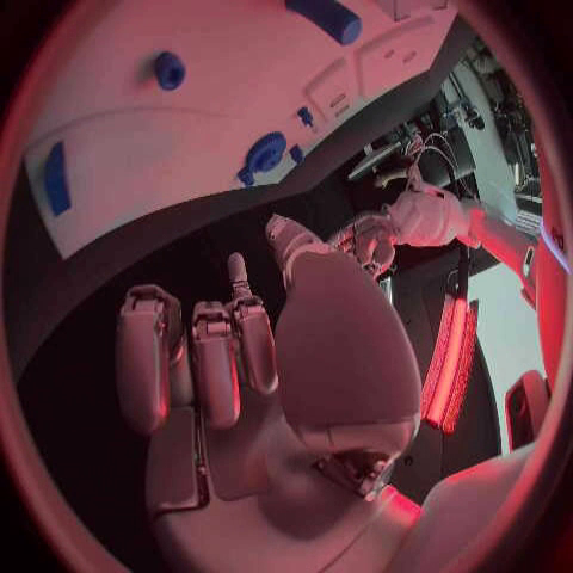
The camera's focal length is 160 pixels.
<question>How far into the scene is pixel column 167, row 186, counting from the camera?
1) 19.5 cm
2) 13.1 cm</question>
<answer>2) 13.1 cm</answer>
<question>Pixel column 230, row 161 vs pixel column 250, row 123: is the first one nearer the camera?
1) Yes
2) No</question>
<answer>2) No</answer>
<question>Can you tell if pixel column 308, row 155 is more than 70 cm away from the camera?
1) No
2) Yes</question>
<answer>1) No</answer>
